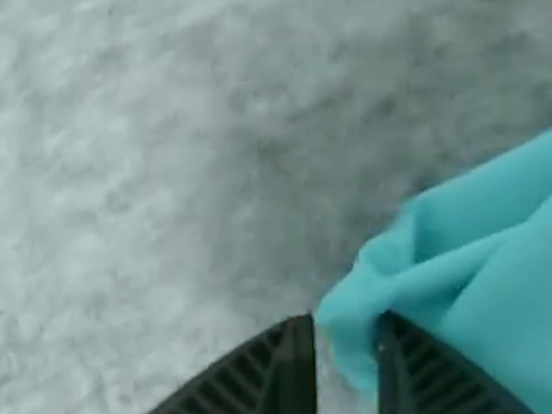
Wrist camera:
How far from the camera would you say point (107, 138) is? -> It's 14.8 centimeters away.
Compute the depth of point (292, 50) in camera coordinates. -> It's roughly 14.0 centimeters from the lens.
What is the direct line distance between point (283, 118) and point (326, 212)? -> 2.1 centimeters or so.
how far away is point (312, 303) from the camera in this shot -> Approximately 14.0 centimeters.
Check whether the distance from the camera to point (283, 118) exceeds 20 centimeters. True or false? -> false
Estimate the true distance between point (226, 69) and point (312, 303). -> Best guess: 4.9 centimeters.
